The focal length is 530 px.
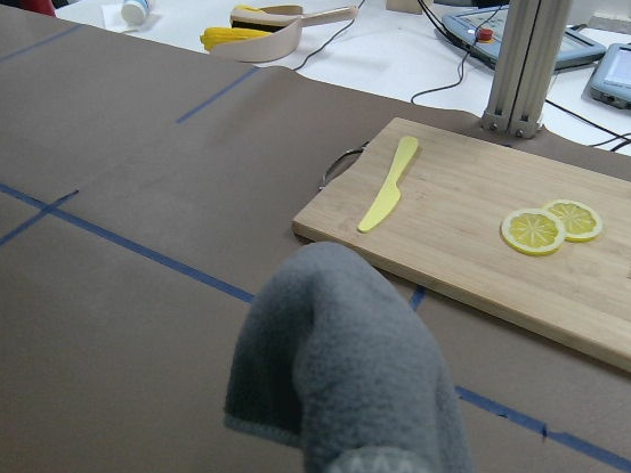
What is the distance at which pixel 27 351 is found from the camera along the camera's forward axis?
43.9 cm

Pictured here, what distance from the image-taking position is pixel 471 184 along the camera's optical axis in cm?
56.1

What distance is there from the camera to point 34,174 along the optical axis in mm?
624

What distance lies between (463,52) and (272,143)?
0.62 meters

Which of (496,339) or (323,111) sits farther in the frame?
(323,111)

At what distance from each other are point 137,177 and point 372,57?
0.64 meters

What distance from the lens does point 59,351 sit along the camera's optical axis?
43.8 cm

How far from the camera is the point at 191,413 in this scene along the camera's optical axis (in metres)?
0.39

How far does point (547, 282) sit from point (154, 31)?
104.8cm

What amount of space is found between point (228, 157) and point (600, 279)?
0.42 meters

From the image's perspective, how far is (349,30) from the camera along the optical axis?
1194 mm

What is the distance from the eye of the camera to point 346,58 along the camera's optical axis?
1082 millimetres

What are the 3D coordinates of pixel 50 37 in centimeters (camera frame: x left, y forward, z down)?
(47.0, 93.9, -35.5)

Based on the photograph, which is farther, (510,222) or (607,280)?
(510,222)

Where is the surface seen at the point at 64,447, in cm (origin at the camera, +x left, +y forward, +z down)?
(17.6, 37.7, 14.9)

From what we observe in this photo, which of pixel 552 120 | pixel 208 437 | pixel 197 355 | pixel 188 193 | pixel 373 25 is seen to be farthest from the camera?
pixel 373 25

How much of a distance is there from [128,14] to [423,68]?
0.70 m

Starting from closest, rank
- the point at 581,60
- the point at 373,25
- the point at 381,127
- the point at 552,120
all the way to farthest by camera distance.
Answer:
the point at 381,127 < the point at 552,120 < the point at 581,60 < the point at 373,25

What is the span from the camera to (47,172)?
24.63 inches

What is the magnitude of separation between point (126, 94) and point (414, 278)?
20.79 inches

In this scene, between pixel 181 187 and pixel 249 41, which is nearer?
pixel 181 187

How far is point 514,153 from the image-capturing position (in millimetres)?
602

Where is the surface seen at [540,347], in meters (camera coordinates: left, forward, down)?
(-0.182, 0.425, 0.090)
